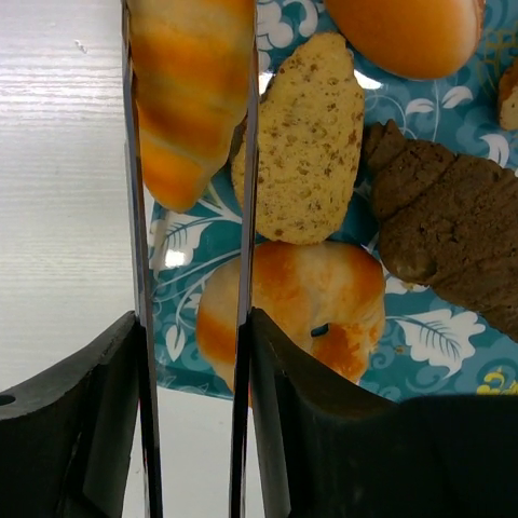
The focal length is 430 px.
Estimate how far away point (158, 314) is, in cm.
26.3
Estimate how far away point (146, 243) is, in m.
0.248
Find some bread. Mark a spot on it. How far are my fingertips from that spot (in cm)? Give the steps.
Where the fingertips would meet: pixel (196, 317), depth ≈ 14.9 cm
Bread: pixel (313, 105), depth ≈ 20.9 cm
Ahead = object depth − fingertip depth = 20.9 − 14.9 = 6.0 cm
Right of the fingertips ≈ 5.5 cm
Down from the fingertips ≈ -9.6 cm
Distance = √(ahead² + right² + down²) = √(6.0² + 5.5² + (-9.6)²) = 12.6 cm
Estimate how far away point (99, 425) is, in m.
0.083
